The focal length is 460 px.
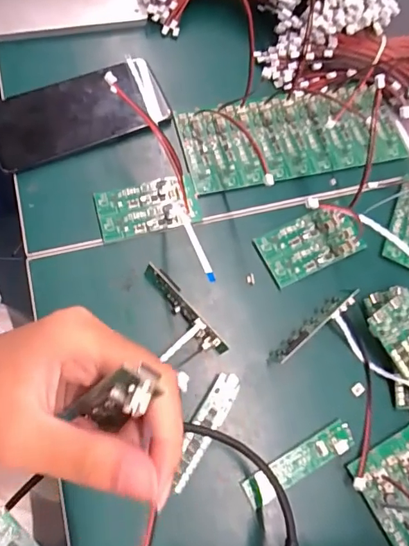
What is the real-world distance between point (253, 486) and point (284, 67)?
1.125ft

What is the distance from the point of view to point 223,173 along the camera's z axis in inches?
15.44

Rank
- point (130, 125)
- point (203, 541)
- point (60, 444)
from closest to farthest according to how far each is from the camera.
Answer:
point (60, 444)
point (203, 541)
point (130, 125)

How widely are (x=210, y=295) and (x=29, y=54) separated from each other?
28.6 centimetres

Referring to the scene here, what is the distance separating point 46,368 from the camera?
0.587 ft

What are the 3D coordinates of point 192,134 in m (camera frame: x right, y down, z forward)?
(-0.011, -0.123, 0.396)

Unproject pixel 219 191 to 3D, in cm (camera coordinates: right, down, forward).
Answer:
(1.1, -7.1, 39.0)

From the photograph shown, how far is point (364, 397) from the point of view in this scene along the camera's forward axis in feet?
1.217

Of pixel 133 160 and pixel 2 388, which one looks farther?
pixel 133 160

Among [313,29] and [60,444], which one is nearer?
[60,444]

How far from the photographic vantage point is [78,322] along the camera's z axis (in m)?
0.182

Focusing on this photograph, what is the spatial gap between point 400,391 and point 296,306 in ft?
0.295

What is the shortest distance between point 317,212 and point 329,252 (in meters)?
0.035

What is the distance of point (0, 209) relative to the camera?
2.999 ft

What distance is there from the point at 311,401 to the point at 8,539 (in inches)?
8.77

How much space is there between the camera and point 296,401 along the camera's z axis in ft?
1.194

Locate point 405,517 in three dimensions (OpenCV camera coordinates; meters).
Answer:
(0.128, 0.156, 0.349)

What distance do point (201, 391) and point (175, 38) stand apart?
12.55 inches

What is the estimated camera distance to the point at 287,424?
1.171 ft

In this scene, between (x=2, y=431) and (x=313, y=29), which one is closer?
(x=2, y=431)

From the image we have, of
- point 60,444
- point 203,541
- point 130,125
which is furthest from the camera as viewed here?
point 130,125

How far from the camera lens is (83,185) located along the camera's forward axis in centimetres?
37.5

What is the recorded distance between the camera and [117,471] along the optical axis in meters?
0.167
